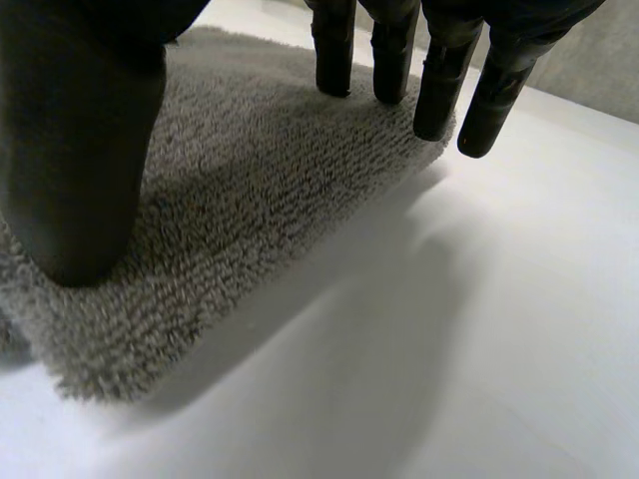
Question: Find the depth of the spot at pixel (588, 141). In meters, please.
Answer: Somewhere near 0.408 meters.

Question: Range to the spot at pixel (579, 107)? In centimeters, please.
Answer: 51.7 centimeters from the camera.

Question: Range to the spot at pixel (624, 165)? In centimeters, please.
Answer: The depth is 37.1 centimeters.

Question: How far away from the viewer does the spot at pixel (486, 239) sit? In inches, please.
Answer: About 9.7 inches.

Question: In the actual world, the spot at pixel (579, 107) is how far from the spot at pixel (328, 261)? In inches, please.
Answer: I get 19.6 inches.

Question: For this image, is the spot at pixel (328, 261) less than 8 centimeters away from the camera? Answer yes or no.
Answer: No.

